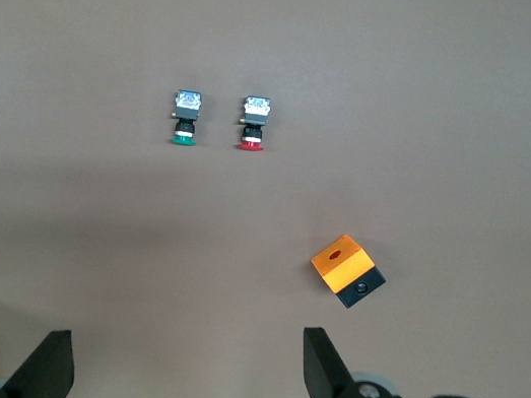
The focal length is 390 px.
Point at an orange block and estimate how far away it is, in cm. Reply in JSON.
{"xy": [344, 261], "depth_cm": 56.9}
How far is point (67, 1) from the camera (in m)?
0.570
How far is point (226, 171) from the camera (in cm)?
61.8
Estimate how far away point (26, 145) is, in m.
0.612
